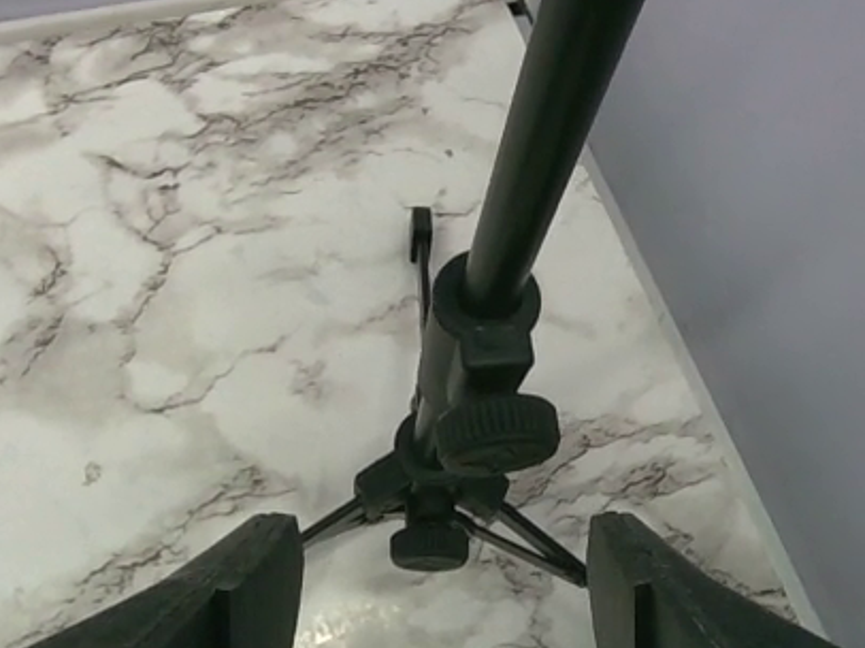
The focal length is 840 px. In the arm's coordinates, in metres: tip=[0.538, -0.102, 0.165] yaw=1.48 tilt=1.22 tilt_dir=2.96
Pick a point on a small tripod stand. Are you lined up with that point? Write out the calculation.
Small tripod stand: pixel (488, 369)
Going straight down, the gripper lands at: (360, 621)
Offset right in the picture: about 0.004 m
Offset up in the picture: about 0.025 m
Picture right, in the arm's axes = (cos(yaw), sin(yaw)) = (cos(1.48), sin(1.48)) = (0.091, 0.996)
Picture up, in the arm's axes = (-sin(yaw), cos(yaw)) = (-0.996, 0.091)
Move = offset right * picture right + offset up * picture up = 0.004 * (0.091, 0.996) + 0.025 * (-0.996, 0.091) = (-0.025, 0.006) m
New position = tip + move = (0.538, -0.102) + (-0.025, 0.006) = (0.513, -0.096) m
Distance to move = sqrt((-0.025)^2 + 0.006^2) = 0.026 m
Lined up (within 0.02 m)? 0.026 >= 0.02, so no
